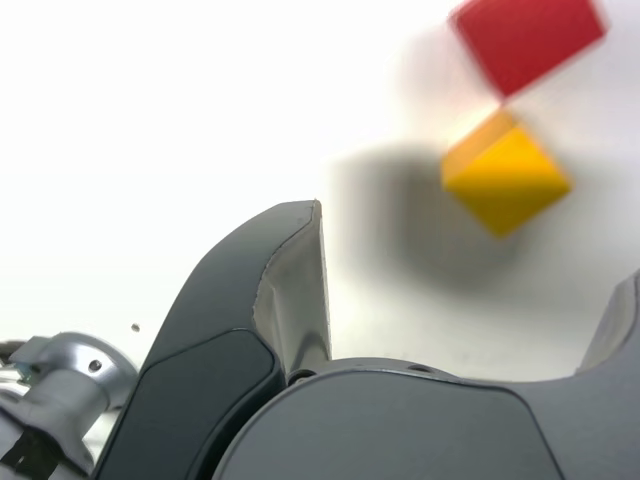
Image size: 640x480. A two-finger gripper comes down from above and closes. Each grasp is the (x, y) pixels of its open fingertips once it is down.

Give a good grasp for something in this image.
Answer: [[409, 165], [590, 163]]

